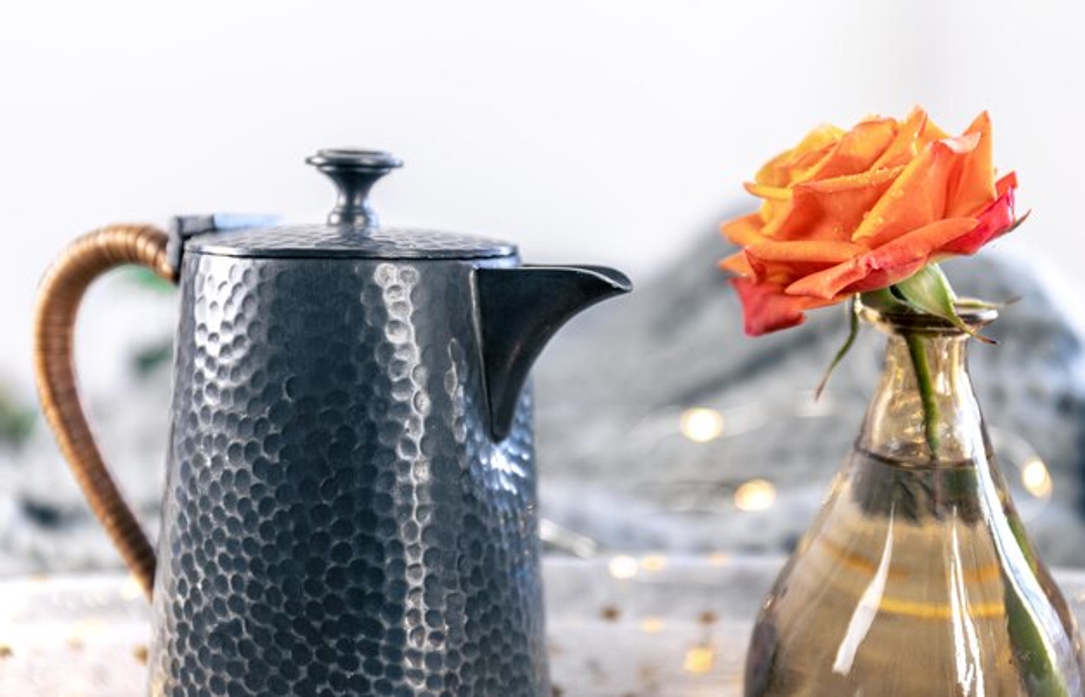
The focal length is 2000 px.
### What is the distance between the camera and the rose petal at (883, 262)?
approx. 19.5 inches

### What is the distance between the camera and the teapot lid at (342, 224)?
approx. 21.9 inches

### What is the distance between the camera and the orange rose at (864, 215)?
approx. 20.1 inches

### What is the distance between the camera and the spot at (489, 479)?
approx. 21.1 inches

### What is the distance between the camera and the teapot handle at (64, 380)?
approx. 23.9 inches

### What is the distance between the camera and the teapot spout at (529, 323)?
approx. 21.1 inches

